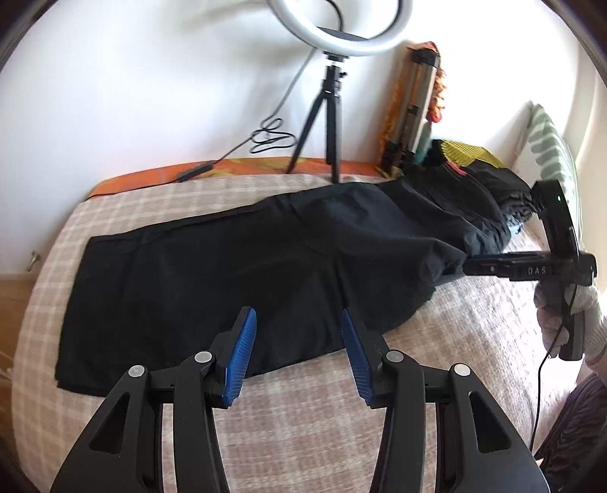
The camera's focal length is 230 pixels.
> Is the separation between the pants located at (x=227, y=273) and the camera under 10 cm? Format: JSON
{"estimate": false}
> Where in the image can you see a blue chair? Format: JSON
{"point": null}
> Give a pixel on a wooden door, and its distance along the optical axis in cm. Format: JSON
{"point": null, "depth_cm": null}
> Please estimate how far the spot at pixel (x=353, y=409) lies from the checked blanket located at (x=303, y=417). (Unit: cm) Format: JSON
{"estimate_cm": 4.0}
